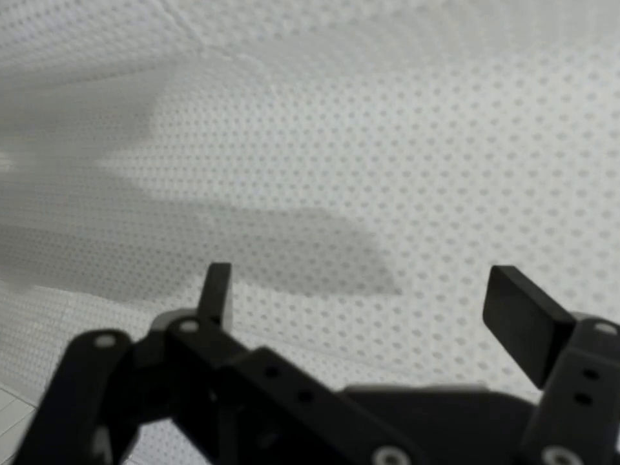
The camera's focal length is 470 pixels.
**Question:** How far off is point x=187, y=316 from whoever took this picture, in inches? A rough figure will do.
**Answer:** ~5 in

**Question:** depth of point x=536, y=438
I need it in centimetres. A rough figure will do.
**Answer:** ~8 cm

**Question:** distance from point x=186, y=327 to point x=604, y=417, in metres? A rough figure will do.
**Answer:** ~0.08 m

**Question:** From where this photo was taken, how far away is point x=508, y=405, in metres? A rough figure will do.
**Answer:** ~0.10 m

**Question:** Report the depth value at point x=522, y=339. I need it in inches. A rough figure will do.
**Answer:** ~6 in

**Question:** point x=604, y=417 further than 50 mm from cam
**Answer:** yes

